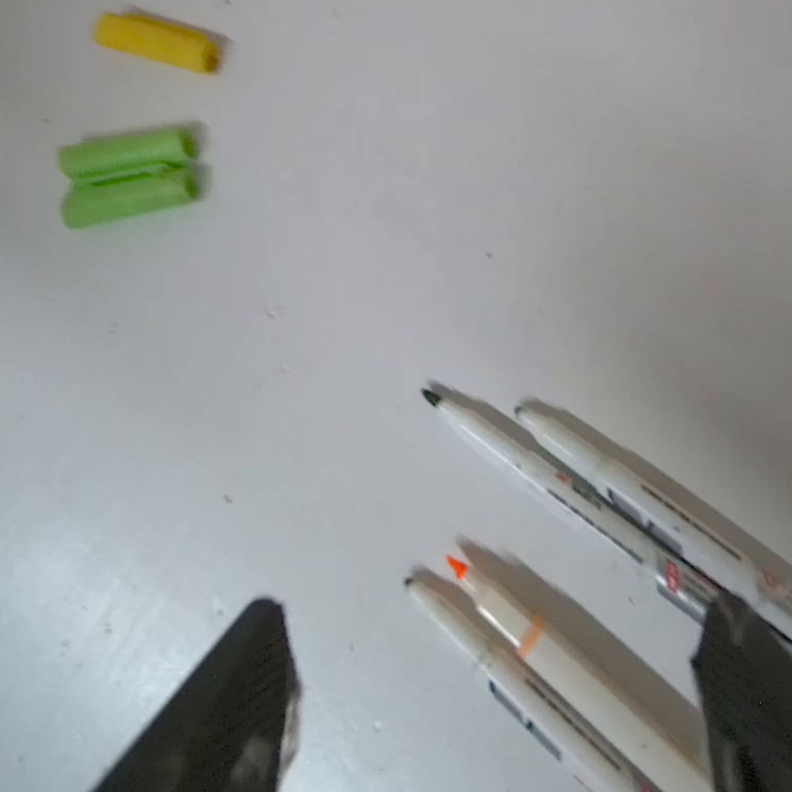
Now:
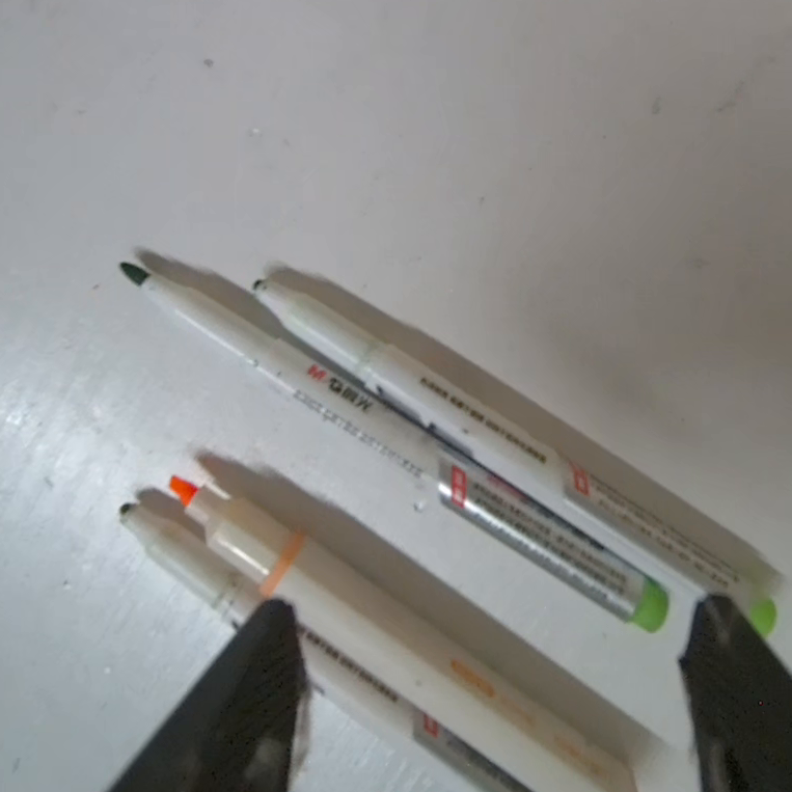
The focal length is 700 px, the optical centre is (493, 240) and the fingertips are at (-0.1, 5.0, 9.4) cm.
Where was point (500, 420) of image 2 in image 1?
[703, 525]
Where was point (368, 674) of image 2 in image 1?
[597, 739]
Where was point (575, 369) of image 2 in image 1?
[758, 489]
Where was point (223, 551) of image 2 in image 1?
[485, 620]
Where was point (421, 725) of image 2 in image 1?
out of view
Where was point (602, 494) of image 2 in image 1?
[787, 592]
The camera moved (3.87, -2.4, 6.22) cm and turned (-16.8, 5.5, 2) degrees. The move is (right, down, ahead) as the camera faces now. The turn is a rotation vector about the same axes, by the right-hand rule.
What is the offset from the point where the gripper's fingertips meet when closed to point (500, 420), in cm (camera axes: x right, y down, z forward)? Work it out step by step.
Match in image 1: (703, 525)
Lens distortion: small
With the camera's turn undone = (703, 525) rotated by (16.8, -5.5, -2) degrees = (625, 296)
Parallax in x = 625 - 500 = 125 px
Pixels from centre = 625 - 493 = 132 px
Depth = (focal length * move right - pixels from centre * move ahead) / parallax = (700 * 3.87 - 132 * 6.22) / 125 = (2709 - 821.04) / 125 = 1887.96 / 125 = 15.1 cm
Right of the camera ≈ 0.2 cm
Down from the camera ≈ 3.6 cm
Offset = (right, down, depth) - fingertips = (0.2, 3.6, 15.1) - (-0.1, 5.0, 9.4) = (0.3, -1.4, 5.7) cm
Between the fingers? no
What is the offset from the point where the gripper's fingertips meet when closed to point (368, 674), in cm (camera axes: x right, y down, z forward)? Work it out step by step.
Match in image 1: (597, 739)
Lens distortion: small
With the camera's turn undone = (597, 739) rotated by (16.8, -5.5, -2) degrees = (530, 472)
Parallax in y = 472 - 674 = -202 px
Pixels from centre = 472 - 240 = 232 px
Depth = (focal length * move down - pixels from centre * move ahead) / parallax = (700 * (-2.4) - 232 * 6.22) / (-202) = (-1680 - 1443.04) / (-202) = -3123.04 / (-202) = 15.5 cm
Right of the camera ≈ -2.8 cm
Down from the camera ≈ 9.1 cm
Offset = (right, down, depth) - fingertips = (-2.8, 9.1, 15.5) - (-0.1, 5.0, 9.4) = (-2.7, 4.1, 6.1) cm
Between the fingers? no
